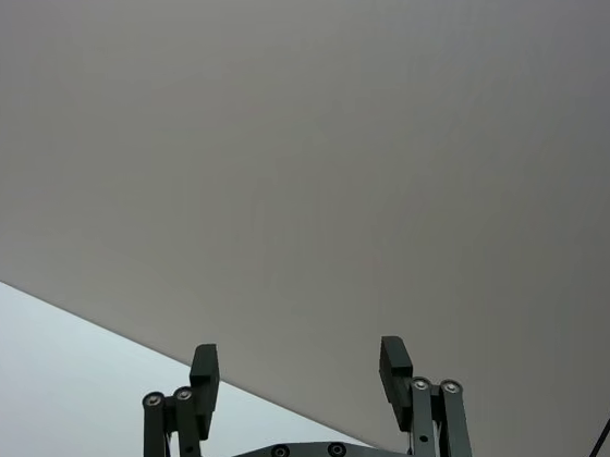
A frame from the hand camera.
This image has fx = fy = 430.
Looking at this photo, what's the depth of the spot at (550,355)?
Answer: 14.7 in.
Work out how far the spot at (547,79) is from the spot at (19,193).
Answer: 22.2 in.
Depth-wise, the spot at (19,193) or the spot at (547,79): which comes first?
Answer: The spot at (547,79).
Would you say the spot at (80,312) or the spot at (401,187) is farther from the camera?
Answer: The spot at (80,312).
